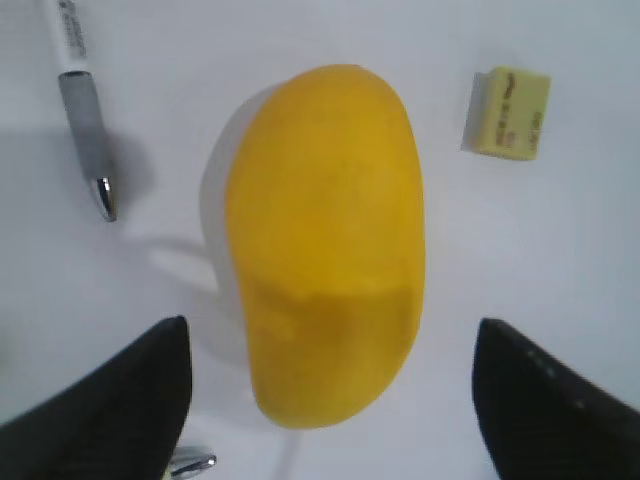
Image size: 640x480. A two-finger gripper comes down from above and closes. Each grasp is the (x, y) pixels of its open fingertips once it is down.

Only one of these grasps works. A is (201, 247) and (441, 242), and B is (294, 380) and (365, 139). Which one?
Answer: A

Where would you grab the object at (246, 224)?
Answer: [[201, 262], [448, 220]]

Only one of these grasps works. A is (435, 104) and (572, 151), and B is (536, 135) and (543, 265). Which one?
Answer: A

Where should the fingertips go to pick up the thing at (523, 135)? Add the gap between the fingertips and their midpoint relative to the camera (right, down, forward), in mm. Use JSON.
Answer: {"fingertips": [[452, 105], [561, 128]], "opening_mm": 44, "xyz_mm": [72, -41, 191]}

